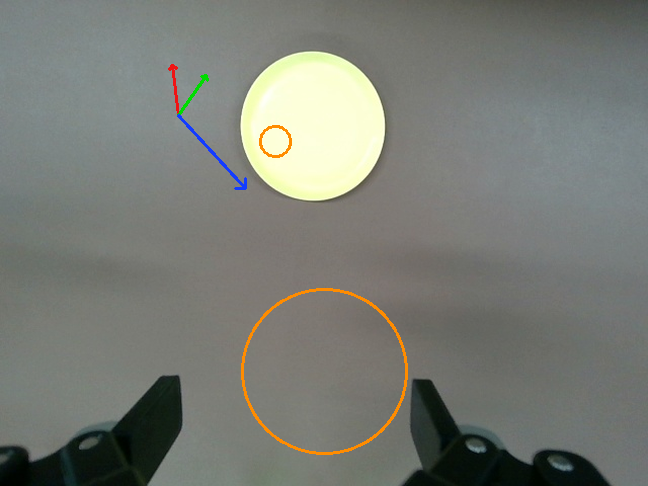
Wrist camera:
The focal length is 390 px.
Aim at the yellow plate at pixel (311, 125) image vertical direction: up
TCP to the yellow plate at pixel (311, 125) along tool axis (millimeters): 373
